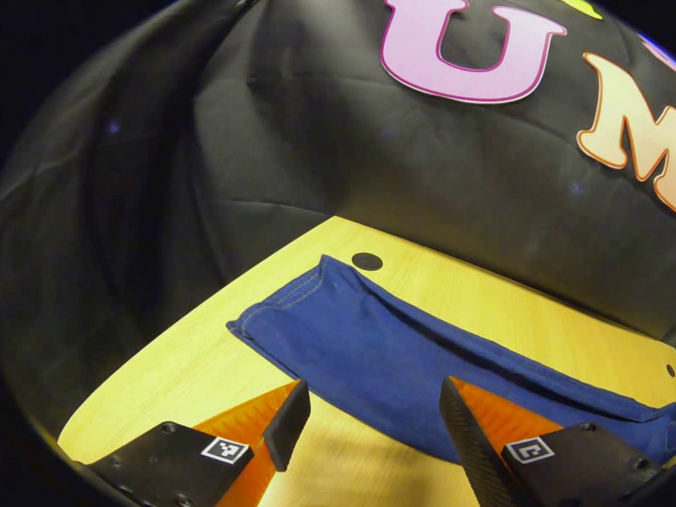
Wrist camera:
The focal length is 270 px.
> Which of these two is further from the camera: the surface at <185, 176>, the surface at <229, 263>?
The surface at <229, 263>
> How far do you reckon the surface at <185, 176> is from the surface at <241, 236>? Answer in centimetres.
Roughly 20.0 centimeters
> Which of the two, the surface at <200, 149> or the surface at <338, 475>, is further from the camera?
The surface at <200, 149>
